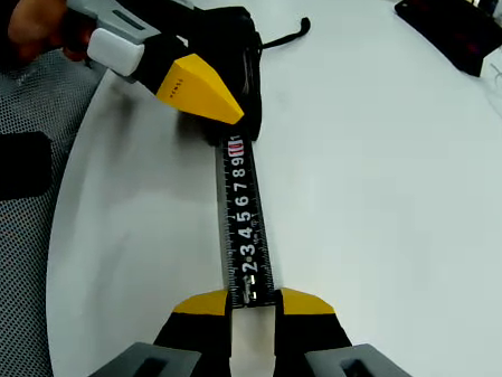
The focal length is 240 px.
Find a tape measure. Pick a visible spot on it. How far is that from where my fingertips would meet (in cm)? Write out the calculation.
Where the fingertips would meet: pixel (260, 280), depth: about 12.5 cm
Tape measure: pixel (249, 280), depth: about 10.6 cm
Ahead = object depth - fingertip depth = 10.6 - 12.5 = -1.9 cm
Right of the fingertips: about -0.6 cm
Down from the fingertips: about -1.0 cm
Straight-line distance = sqrt(ahead^2 + right^2 + down^2) = sqrt((-1.9)^2 + (-0.6)^2 + (-1.0)^2) = 2.2 cm
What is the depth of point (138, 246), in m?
0.137
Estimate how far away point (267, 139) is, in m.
0.176
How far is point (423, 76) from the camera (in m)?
0.213
